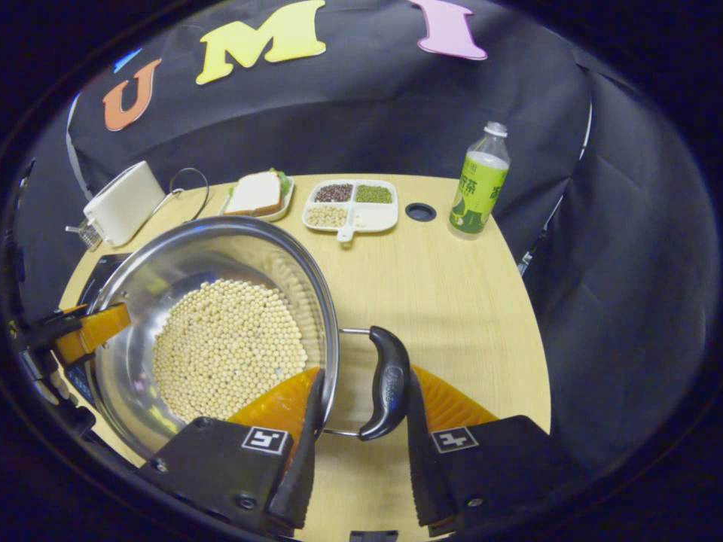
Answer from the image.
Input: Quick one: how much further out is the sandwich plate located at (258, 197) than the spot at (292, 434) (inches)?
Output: 13.0 inches
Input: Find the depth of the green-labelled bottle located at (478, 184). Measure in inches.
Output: 10.9 inches
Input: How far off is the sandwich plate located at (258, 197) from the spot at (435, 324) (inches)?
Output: 14.8 inches
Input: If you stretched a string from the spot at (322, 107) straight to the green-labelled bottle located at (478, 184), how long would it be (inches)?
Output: 17.4 inches
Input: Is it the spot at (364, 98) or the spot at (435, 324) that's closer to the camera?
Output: The spot at (435, 324)
